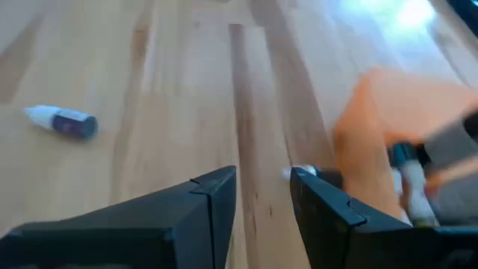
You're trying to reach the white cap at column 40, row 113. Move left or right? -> left
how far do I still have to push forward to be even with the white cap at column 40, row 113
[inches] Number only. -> 2.9
